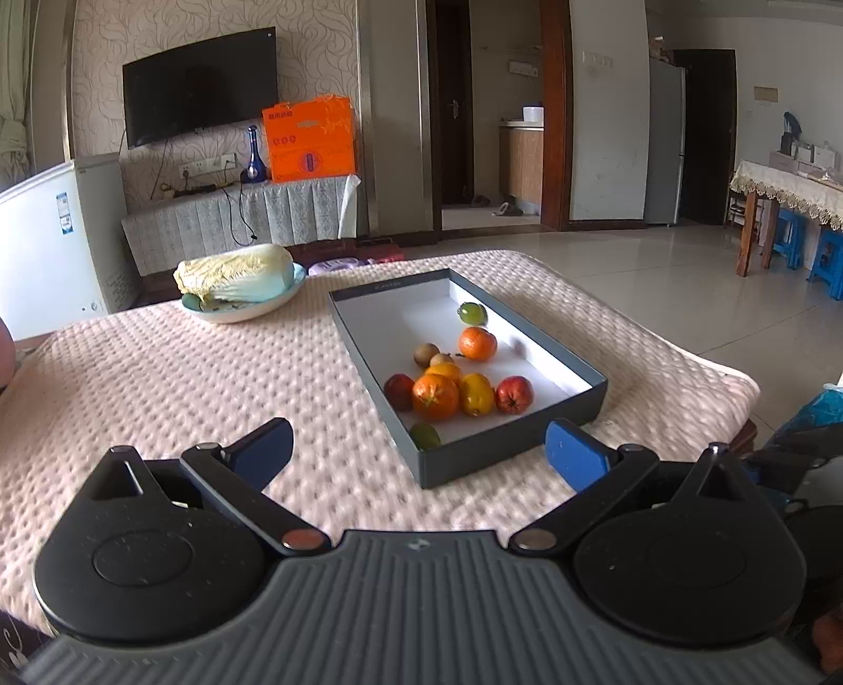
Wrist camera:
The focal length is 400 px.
Q1. Hey, how wide's the yellow fruit seen at (476, 393)? Round it.
A1. Probably around 0.03 m.

Q2. I'd like to know which is nearer the camera: the desk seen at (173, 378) or the red fruit seen at (512, 395).
A2. The red fruit is nearer the lens.

